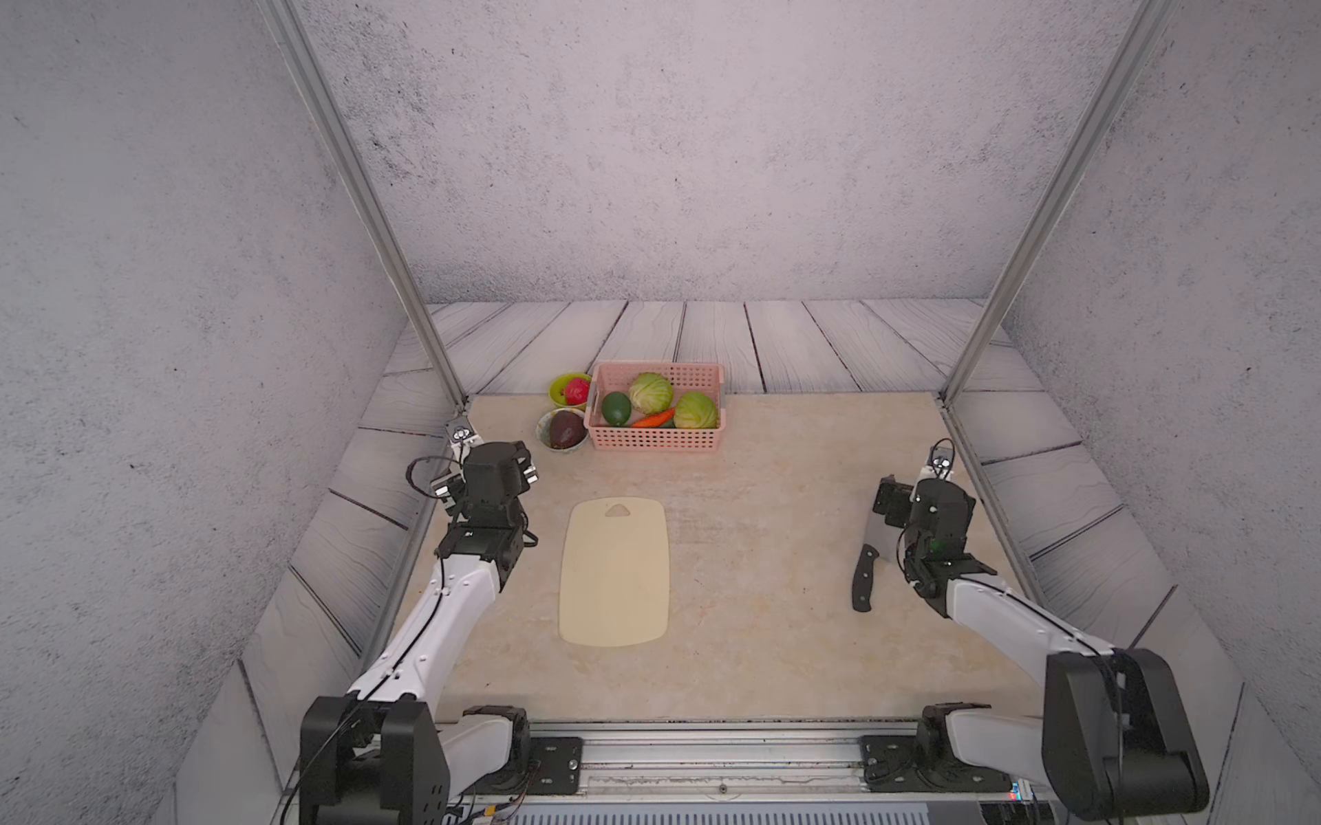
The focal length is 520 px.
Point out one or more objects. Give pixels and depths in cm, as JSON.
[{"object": "red apple", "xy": [576, 390], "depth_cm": 116.5}, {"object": "dark green avocado", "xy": [614, 406], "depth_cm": 116.8}, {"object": "pink plastic basket", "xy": [648, 407], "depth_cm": 114.8}, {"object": "orange carrot", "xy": [656, 419], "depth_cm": 117.4}, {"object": "dark purple eggplant", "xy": [567, 431], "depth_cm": 108.2}, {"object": "yellow green bowl", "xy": [558, 392], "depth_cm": 120.1}]
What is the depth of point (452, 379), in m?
1.211
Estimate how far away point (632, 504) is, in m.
1.042
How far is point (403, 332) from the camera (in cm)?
105.0
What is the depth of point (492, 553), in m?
0.579
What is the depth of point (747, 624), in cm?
88.4
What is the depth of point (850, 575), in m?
0.935
